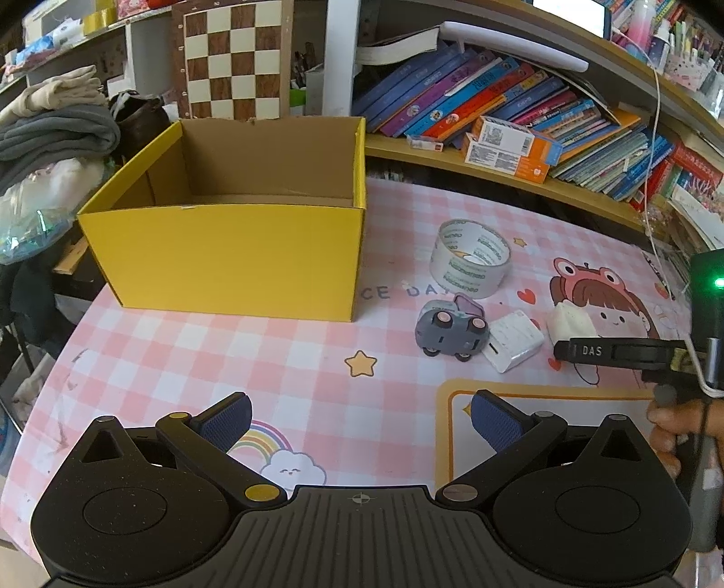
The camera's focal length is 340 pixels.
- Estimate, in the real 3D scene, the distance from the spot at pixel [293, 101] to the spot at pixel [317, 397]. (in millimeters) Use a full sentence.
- The 3D distance between the spot at pixel [293, 101] and the spot at pixel [317, 397] comes to 488 mm.
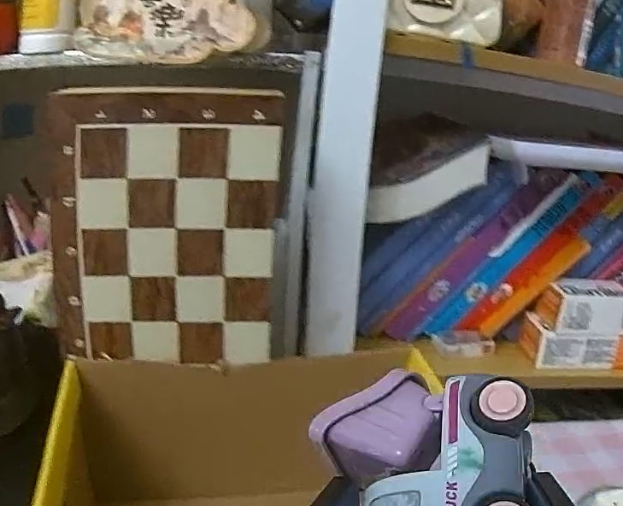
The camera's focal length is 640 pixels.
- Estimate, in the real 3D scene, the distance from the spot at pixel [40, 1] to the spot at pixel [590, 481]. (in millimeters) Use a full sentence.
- The 3D distance between the spot at pixel [40, 1] and the spot at pixel [590, 481] comes to 622 mm.
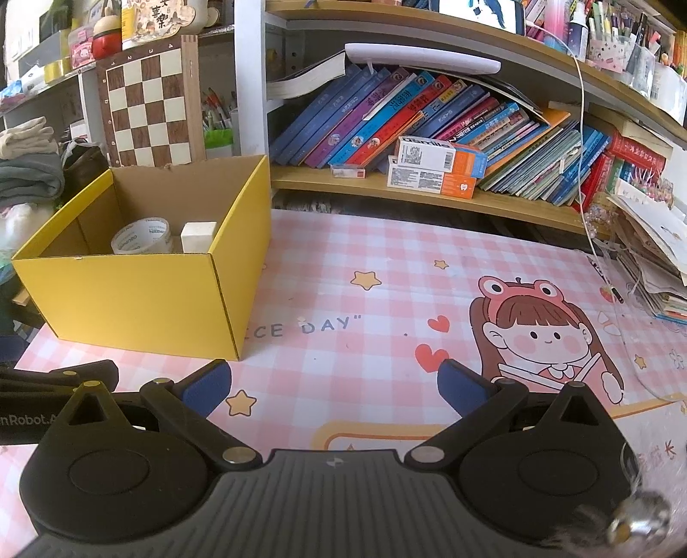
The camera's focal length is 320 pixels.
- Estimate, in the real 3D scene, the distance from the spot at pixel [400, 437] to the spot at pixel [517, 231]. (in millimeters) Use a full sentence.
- The 3D distance between the spot at pixel [400, 437] and the spot at pixel [517, 231] comes to 590 mm.
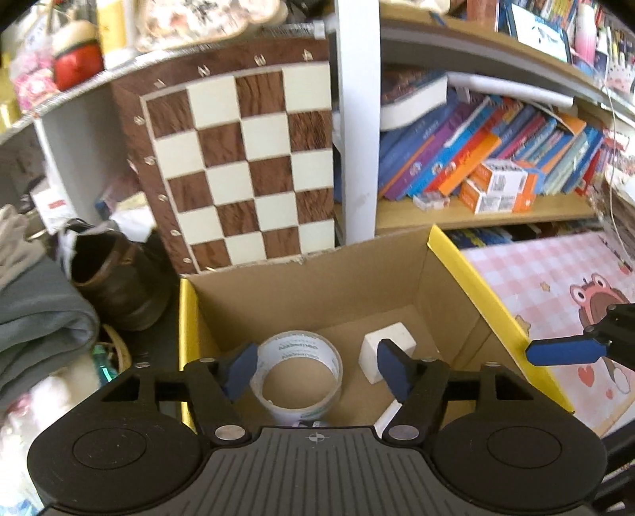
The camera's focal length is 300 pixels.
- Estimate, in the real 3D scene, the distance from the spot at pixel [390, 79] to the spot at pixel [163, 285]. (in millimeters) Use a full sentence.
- The 3D distance between the spot at pixel [390, 79] and the spot at pixel [163, 285] comes to 402 mm.
